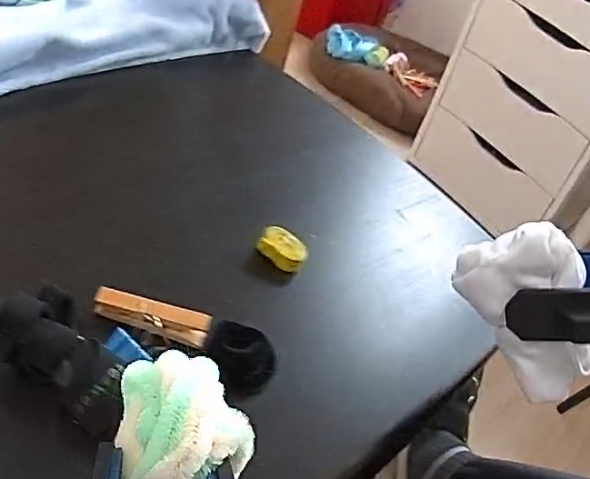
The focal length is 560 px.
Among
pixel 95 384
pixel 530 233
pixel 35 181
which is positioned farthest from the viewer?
pixel 35 181

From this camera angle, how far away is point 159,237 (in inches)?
13.44

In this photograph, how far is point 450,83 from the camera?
3.770ft

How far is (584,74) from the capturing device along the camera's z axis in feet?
3.021

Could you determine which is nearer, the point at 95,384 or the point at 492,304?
the point at 492,304

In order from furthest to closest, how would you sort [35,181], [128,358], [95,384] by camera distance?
[35,181]
[128,358]
[95,384]

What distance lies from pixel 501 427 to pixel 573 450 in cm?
16.7

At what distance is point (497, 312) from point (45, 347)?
0.623ft

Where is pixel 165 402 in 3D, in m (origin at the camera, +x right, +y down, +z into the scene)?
(-0.025, 0.032, 0.105)

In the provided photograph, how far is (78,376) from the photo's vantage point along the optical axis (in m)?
0.222

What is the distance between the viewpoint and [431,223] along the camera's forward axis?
17.42 inches

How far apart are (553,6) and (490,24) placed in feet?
0.484

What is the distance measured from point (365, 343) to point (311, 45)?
147.7 cm

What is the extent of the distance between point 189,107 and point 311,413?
11.57 inches

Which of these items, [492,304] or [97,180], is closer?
[492,304]

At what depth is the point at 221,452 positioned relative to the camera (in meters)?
0.106

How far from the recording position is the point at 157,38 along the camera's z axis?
0.512m

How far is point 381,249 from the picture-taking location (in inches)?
15.63

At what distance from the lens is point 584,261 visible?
0.628ft

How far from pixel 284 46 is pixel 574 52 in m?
0.629

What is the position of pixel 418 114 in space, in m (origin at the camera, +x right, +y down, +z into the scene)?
(0.314, -0.310, 1.348)

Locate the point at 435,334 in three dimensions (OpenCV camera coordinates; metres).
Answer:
(0.092, 0.058, 0.352)

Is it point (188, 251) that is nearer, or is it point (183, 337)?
point (183, 337)
